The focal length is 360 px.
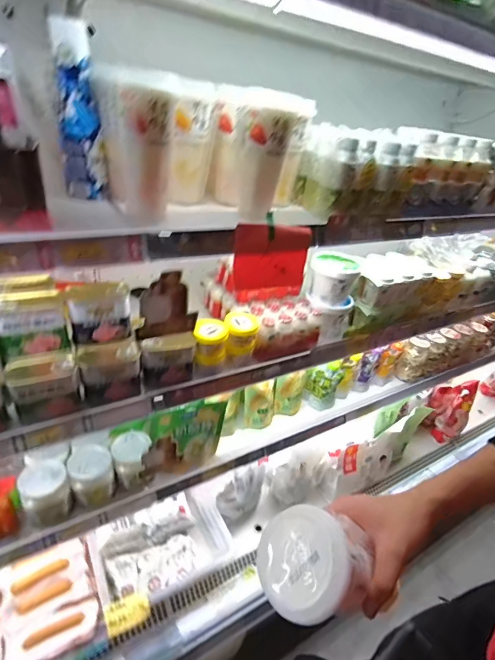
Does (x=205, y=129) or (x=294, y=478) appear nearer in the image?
(x=205, y=129)

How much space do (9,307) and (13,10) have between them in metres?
0.510

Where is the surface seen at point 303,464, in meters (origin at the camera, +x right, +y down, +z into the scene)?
(0.176, 0.427, 1.127)

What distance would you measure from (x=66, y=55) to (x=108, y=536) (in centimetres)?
96.8

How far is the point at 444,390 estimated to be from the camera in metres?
1.444

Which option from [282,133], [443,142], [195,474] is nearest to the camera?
[282,133]

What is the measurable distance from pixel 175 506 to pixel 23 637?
0.403 meters

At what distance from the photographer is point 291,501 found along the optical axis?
3.821 feet

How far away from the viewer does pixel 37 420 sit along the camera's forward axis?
1.865ft

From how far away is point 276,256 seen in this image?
1.990 feet

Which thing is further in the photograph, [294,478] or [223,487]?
[294,478]

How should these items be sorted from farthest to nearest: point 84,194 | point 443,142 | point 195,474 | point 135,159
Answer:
1. point 195,474
2. point 443,142
3. point 84,194
4. point 135,159

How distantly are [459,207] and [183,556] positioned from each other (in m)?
1.105

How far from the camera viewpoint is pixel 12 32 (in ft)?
2.154

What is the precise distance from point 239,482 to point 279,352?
479 millimetres

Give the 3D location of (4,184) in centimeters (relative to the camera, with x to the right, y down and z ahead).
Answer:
(-26.9, -16.0, 41.2)

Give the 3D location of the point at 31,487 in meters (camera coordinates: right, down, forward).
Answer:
(-0.407, 0.298, 0.674)

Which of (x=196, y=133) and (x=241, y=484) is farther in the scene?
(x=241, y=484)

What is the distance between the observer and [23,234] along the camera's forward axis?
423mm

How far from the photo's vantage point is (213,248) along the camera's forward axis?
551 millimetres

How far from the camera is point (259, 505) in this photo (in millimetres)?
1157

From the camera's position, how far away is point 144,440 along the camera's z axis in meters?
0.804

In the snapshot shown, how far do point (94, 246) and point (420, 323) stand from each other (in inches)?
36.67
